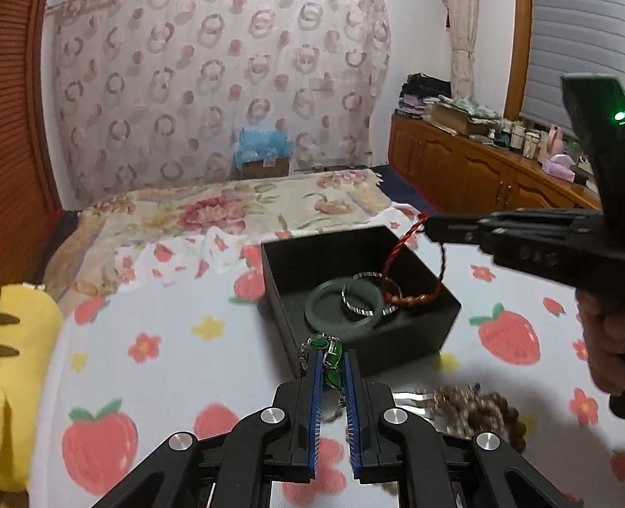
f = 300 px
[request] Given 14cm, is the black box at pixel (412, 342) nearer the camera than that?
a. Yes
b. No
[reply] b
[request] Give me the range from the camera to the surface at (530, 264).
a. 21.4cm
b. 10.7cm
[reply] b
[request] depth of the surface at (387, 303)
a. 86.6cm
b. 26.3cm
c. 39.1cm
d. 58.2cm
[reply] b
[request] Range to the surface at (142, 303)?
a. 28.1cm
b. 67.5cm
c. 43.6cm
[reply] a
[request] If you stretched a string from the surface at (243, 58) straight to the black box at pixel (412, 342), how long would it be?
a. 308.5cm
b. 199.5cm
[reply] b
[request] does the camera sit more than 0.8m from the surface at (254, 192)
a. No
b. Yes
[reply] b
